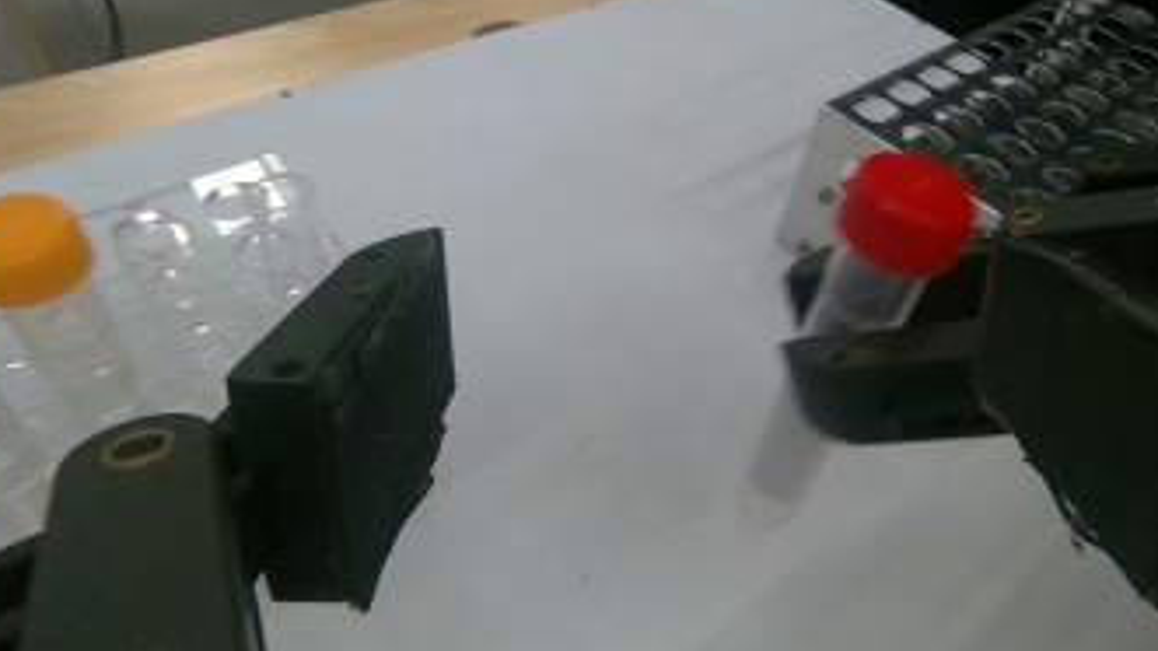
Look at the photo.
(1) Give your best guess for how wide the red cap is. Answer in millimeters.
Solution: 20 millimeters
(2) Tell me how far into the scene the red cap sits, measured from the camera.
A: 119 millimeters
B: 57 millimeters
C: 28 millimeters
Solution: A
